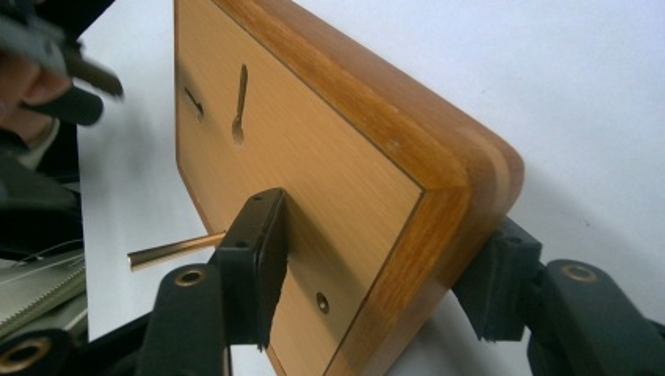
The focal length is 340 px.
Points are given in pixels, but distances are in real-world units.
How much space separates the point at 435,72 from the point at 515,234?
0.419ft

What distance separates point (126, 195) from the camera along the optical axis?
25.3 centimetres

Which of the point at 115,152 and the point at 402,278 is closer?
the point at 402,278

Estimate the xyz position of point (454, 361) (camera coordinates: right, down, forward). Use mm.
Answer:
(45, 64, 126)

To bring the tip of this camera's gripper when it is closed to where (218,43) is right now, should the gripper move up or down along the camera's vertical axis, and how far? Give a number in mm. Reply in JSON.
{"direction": "up", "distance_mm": 61}

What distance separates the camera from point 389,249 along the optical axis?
0.07 metres

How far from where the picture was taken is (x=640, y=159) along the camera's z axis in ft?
0.41

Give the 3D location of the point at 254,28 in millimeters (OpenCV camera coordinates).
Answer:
(-22, -45, 96)

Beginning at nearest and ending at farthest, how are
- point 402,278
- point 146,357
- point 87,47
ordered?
point 146,357, point 402,278, point 87,47

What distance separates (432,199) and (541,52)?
5.53 inches

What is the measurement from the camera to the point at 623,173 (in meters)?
0.12

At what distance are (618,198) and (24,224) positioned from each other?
57.3cm

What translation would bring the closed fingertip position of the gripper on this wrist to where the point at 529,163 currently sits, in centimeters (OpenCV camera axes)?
(7.3, -1.7, 2.8)

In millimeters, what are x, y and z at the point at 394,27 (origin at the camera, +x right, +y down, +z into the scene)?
(37, -96, 203)

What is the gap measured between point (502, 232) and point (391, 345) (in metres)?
0.04

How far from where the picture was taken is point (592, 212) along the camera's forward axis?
4.89 inches

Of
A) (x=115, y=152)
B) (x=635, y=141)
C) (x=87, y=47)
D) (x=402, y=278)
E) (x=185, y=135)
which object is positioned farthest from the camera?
(x=87, y=47)

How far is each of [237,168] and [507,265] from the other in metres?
0.11

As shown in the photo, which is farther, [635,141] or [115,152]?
[115,152]

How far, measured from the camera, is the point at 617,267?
0.12 m

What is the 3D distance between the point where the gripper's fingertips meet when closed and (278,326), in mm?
56

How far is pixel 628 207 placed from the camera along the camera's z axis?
0.394 feet

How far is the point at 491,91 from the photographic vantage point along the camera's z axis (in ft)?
0.53

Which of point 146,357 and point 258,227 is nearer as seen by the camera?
point 146,357

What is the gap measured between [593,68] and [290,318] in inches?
6.28

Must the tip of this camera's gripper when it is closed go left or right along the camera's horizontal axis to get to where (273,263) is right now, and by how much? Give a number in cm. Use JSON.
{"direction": "left", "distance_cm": 2.3}

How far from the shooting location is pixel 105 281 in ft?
0.74
